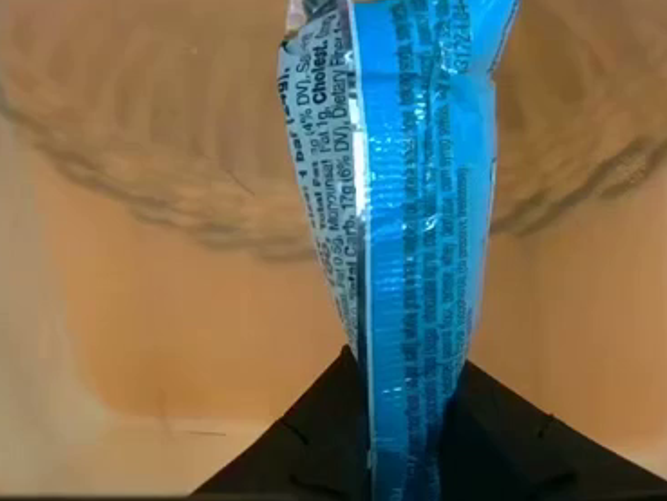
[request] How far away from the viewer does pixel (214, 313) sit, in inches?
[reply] 8.7 in from the camera.
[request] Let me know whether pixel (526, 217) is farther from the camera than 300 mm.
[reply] no
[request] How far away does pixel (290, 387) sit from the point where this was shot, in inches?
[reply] Roughly 8.5 in.
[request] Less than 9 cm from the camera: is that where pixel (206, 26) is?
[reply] no
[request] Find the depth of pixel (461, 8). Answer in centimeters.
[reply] The depth is 7.4 cm.
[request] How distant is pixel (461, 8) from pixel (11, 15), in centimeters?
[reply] roughly 20.2 cm
